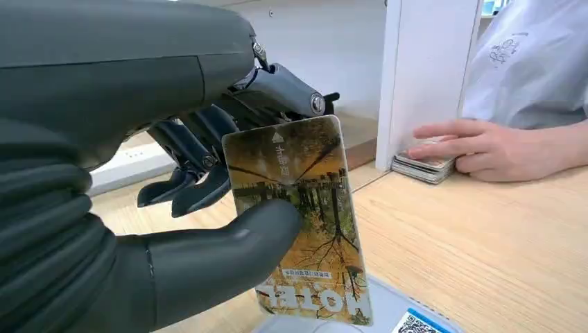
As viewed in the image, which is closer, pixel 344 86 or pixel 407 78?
pixel 407 78

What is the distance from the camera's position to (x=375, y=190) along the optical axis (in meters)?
0.331

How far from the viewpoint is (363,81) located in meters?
0.537

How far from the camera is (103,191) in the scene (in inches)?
14.19

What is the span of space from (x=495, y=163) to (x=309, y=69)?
41.6 cm

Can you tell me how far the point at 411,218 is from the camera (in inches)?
11.00

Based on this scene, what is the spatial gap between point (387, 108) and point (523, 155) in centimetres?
15.3

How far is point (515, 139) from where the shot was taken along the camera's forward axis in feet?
1.057

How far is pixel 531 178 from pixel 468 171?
66mm

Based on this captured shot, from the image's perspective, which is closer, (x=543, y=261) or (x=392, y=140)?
(x=543, y=261)

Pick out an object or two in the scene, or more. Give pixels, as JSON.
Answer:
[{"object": "card", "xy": [305, 215]}]

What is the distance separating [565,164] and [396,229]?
23.5 cm

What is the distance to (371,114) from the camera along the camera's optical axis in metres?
0.553

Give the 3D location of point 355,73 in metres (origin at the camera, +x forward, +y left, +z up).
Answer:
(0.544, -0.104, 0.174)

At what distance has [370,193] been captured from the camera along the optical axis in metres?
0.326

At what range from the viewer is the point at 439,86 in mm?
386

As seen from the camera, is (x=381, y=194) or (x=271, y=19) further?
(x=271, y=19)

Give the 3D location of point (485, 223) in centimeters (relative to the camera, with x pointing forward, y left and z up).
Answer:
(26.8, -17.0, -5.0)
